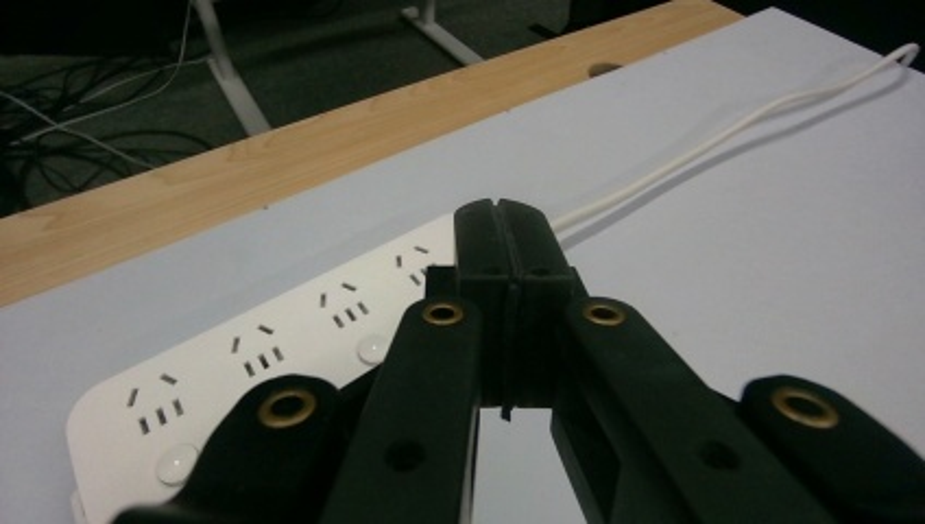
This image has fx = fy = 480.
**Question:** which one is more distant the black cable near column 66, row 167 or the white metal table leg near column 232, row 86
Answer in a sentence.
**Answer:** Between the black cable near column 66, row 167 and the white metal table leg near column 232, row 86, the object deeper in the scene is the white metal table leg.

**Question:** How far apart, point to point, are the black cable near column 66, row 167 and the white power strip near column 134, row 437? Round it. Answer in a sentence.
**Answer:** The 3D distance between the black cable near column 66, row 167 and the white power strip near column 134, row 437 comes to 1.48 m.

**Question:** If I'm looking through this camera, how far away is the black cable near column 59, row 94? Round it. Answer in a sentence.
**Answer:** From the viewpoint of this photo, the black cable near column 59, row 94 is 1.48 m away.

